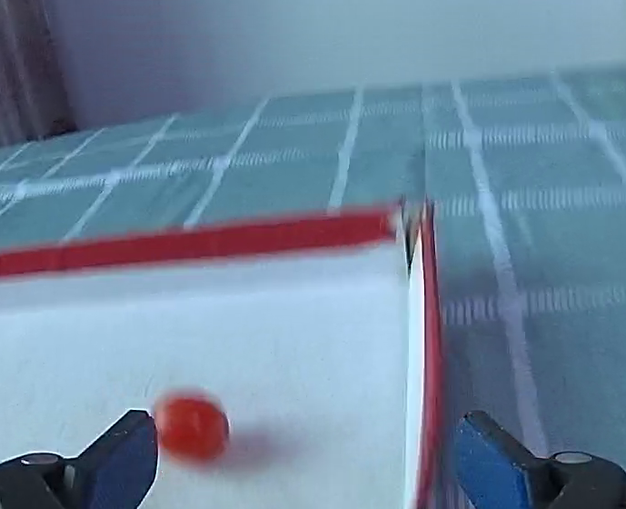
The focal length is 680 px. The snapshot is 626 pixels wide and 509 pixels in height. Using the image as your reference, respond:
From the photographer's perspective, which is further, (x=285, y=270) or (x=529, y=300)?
(x=285, y=270)

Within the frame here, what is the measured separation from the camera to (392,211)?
1.010 feet

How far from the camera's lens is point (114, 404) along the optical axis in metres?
0.268

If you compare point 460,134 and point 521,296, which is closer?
point 521,296

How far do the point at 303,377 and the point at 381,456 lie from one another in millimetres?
55

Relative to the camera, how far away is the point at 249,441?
239mm

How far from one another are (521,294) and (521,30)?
32.90 inches

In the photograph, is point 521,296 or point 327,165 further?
point 327,165

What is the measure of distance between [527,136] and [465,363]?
25.4 cm

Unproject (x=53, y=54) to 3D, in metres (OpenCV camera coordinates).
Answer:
(-0.557, -0.432, 1.342)

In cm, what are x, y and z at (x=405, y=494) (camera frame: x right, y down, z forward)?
(2.9, 7.5, 20.1)

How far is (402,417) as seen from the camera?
23.6cm

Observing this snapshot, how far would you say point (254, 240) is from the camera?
32.1cm

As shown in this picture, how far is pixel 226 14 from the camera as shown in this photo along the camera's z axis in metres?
1.173

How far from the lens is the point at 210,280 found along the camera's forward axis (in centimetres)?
32.8

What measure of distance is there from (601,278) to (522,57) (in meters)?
0.827

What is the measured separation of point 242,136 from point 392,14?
2.040 ft

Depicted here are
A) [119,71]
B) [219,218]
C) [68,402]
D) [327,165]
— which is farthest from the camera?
[119,71]

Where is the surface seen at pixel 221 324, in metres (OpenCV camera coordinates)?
(-0.042, 0.032, 0.307)

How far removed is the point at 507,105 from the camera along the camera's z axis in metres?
0.526

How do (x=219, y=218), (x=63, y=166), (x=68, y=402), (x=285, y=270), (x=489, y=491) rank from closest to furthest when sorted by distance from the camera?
(x=489, y=491) < (x=68, y=402) < (x=285, y=270) < (x=219, y=218) < (x=63, y=166)

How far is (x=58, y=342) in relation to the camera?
0.314 metres

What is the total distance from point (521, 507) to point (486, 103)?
489 mm
